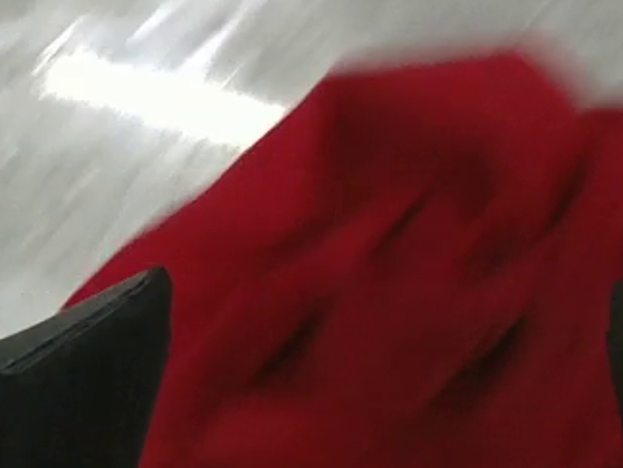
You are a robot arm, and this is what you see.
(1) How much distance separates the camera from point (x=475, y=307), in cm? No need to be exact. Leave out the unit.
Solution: 21
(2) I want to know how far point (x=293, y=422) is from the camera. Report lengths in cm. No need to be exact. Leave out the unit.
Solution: 21
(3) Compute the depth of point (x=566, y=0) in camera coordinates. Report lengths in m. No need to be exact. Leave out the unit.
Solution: 0.20
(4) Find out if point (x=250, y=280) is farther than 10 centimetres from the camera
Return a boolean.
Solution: True
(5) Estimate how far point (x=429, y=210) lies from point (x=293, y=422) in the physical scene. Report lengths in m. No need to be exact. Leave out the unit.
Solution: 0.07
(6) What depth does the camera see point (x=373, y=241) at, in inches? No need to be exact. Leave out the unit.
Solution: 8
